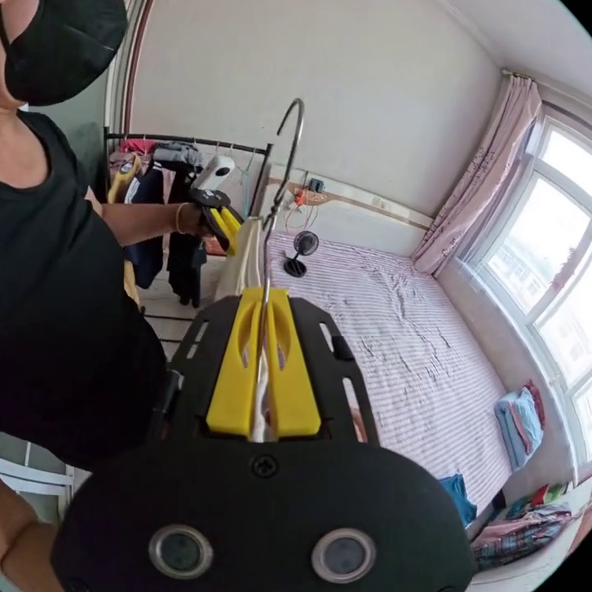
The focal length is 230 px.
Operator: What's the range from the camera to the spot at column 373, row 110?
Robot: Relative to the camera, the spot at column 373, row 110 sits at a depth of 4.4 ft.
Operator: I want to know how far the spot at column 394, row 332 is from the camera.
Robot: From the look of it, the spot at column 394, row 332 is 4.8 ft from the camera.
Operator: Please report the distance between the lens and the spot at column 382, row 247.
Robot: The spot at column 382, row 247 sits 7.3 ft from the camera.
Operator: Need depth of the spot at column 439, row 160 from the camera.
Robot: The camera sees the spot at column 439, row 160 at a depth of 5.6 ft.
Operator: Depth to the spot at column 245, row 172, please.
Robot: The camera sees the spot at column 245, row 172 at a depth of 4.9 ft.
